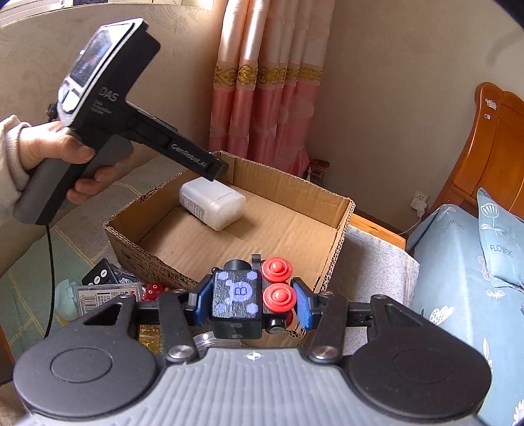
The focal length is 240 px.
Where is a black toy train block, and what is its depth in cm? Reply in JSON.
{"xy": [237, 297], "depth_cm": 11.9}
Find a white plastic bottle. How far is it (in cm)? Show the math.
Pixel: (213, 203)
Edge pixels: (198, 219), (223, 184)
Size in pixels = √((223 - 198)² + (219 - 184)²) = 43 px
True size ≈ 6.4 cm
Distance = focal length × true size / size in pixels = 240 × 6.4 / 43 = 35.7 cm
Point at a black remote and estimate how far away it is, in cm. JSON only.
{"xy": [100, 277], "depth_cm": 26.5}
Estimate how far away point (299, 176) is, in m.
1.050
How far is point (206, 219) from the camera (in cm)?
34.5
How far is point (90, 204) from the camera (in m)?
0.373
